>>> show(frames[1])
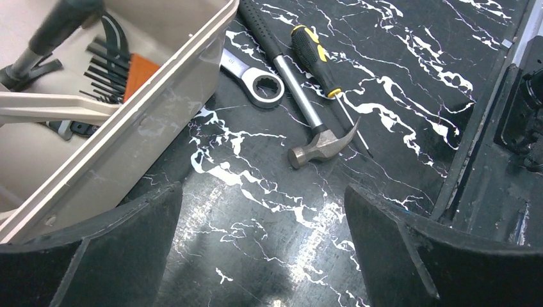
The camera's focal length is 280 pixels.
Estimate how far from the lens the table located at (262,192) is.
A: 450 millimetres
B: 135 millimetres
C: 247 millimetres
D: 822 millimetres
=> C
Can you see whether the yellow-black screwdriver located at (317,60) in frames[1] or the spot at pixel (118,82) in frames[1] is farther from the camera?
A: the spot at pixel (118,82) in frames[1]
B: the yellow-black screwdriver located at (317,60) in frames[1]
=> B
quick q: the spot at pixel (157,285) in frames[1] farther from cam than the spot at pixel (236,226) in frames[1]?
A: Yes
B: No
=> B
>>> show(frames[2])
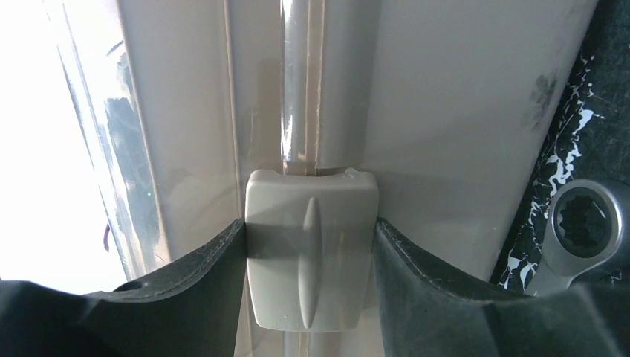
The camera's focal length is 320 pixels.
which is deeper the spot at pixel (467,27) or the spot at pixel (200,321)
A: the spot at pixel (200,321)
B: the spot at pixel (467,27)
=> B
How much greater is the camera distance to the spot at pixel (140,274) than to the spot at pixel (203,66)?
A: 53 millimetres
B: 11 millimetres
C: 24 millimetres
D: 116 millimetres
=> A
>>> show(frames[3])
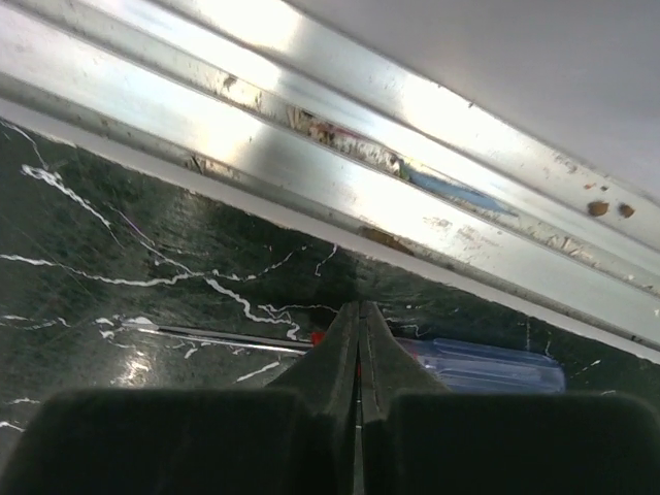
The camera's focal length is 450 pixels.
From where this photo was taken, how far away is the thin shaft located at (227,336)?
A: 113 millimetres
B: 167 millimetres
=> B
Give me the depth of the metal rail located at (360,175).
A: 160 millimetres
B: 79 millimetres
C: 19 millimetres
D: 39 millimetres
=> A
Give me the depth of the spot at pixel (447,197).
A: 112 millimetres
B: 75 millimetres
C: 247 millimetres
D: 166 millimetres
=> D
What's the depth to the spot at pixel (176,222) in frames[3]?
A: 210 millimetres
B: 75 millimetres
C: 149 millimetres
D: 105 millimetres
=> C
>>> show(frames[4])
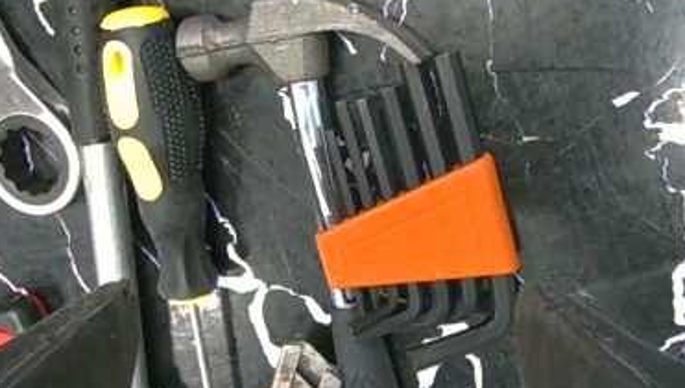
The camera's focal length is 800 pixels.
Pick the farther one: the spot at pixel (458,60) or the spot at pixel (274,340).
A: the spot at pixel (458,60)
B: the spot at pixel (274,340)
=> B
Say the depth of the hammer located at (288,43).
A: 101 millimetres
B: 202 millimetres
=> B
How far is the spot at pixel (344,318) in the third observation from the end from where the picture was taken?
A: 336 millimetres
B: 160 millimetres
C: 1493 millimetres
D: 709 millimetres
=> B
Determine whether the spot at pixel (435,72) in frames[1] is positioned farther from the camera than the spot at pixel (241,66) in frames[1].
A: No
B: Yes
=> B
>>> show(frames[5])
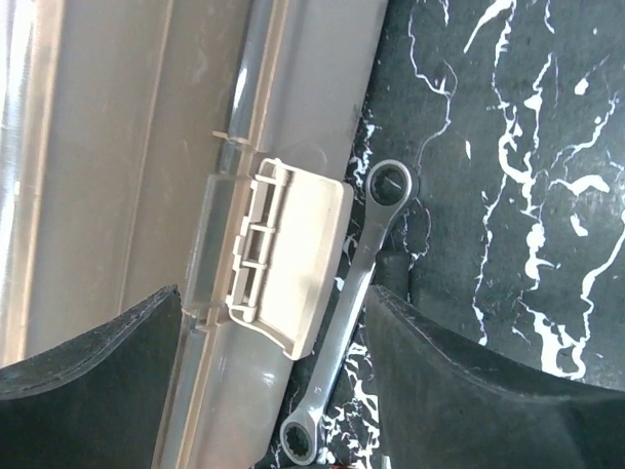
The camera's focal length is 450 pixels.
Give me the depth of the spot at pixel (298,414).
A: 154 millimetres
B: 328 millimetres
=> B
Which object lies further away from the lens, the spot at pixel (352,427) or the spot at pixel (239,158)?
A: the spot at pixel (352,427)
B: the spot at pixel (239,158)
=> A
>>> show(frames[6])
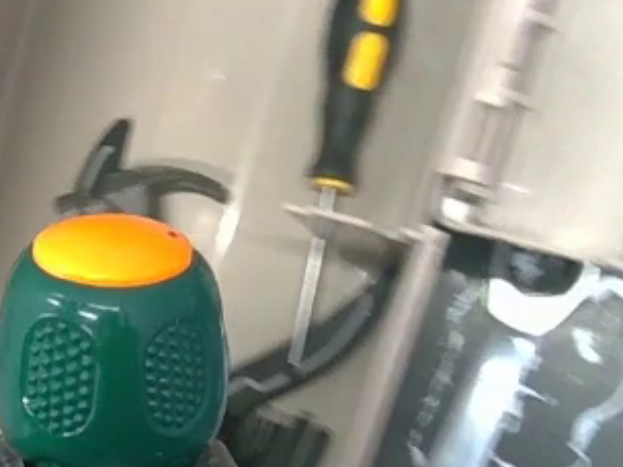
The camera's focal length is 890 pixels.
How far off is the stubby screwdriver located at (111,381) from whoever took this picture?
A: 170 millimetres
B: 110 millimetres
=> B
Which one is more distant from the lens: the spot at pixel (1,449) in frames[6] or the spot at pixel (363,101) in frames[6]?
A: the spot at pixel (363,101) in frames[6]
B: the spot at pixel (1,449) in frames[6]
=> A
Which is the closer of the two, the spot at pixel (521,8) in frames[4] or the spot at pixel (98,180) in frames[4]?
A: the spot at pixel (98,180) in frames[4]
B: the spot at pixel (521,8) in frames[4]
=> B
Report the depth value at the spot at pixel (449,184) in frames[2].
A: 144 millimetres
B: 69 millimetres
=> A
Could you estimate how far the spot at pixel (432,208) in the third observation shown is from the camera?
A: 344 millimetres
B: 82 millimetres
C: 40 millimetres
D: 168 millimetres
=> D
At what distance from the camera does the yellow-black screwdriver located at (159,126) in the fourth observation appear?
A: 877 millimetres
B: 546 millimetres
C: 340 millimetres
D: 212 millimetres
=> D
